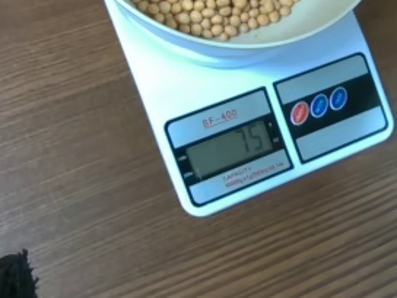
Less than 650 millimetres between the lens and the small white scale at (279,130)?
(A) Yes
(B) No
(A)
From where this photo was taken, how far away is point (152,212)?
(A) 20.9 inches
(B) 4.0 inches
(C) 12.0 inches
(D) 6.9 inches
(C)
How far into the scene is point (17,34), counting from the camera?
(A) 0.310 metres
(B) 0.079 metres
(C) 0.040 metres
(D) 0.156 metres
(A)
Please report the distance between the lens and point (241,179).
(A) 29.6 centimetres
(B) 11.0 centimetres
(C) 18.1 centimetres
(A)
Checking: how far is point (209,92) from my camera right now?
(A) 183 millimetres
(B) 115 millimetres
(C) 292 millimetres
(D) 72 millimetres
(C)
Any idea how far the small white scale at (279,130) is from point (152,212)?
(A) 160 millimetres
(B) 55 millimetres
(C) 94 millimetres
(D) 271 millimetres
(C)
